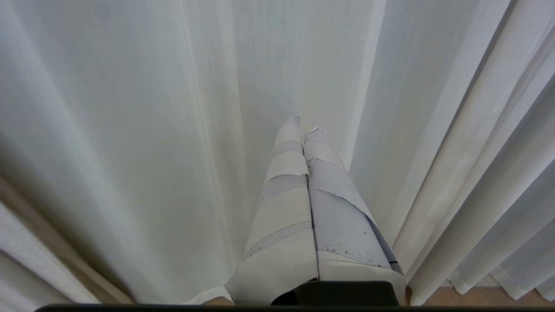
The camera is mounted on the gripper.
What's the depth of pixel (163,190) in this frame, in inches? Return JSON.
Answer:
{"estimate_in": 25.9}
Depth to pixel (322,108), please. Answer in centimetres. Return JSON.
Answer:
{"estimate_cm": 57.0}
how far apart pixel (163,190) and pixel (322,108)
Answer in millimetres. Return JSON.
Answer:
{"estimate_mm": 409}
